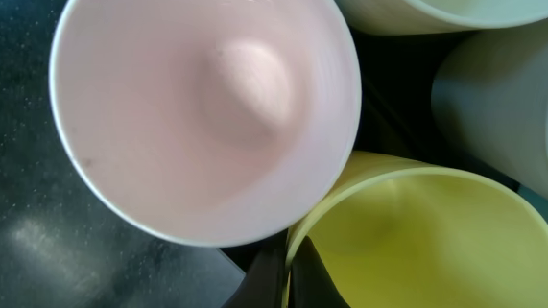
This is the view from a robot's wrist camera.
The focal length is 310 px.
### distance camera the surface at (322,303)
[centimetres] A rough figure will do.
7 cm

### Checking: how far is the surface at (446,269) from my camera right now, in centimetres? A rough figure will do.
12 cm

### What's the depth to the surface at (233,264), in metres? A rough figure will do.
0.18 m

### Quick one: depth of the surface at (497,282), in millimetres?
102 mm

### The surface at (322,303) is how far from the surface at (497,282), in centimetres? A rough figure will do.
7 cm

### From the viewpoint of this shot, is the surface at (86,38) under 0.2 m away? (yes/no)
Yes

